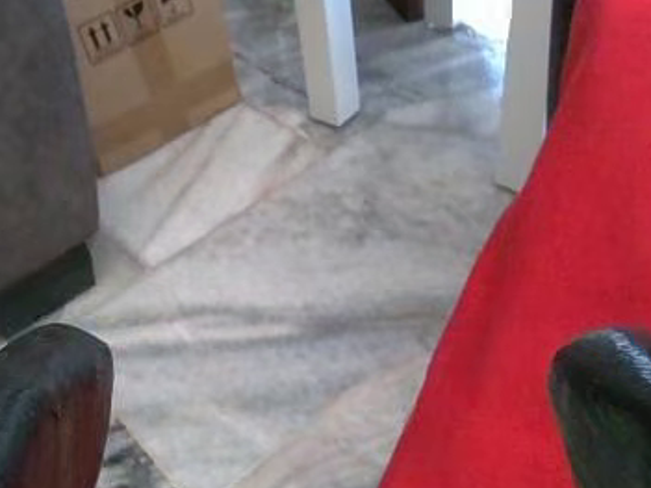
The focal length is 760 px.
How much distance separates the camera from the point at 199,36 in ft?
3.256

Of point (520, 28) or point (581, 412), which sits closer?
point (581, 412)

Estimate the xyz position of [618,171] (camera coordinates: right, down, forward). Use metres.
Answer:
(0.115, -0.028, 0.309)

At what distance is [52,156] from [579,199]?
0.544m

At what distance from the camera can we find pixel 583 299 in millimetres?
314

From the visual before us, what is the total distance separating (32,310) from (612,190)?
666 millimetres

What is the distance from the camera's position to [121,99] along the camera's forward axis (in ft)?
3.125

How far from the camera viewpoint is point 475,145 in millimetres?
953

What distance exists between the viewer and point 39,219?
736 millimetres

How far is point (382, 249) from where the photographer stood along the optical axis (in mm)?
844

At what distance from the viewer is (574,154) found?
1.060 feet

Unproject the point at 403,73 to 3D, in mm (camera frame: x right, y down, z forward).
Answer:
(106, -234, 1082)

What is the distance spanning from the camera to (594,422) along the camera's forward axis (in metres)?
0.090

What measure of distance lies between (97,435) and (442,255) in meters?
0.750

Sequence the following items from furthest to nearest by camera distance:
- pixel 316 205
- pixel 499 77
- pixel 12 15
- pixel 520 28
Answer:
pixel 499 77 → pixel 316 205 → pixel 520 28 → pixel 12 15

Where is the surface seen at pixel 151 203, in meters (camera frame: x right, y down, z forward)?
(-0.220, -0.050, 0.944)

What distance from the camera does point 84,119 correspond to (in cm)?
73.5

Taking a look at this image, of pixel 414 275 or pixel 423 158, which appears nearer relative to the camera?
pixel 414 275

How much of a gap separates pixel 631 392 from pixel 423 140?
904mm

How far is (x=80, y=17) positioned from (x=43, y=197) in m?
0.258

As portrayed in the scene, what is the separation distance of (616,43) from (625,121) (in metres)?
0.033

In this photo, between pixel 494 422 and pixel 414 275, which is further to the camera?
pixel 414 275

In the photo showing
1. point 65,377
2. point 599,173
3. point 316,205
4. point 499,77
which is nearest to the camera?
point 65,377
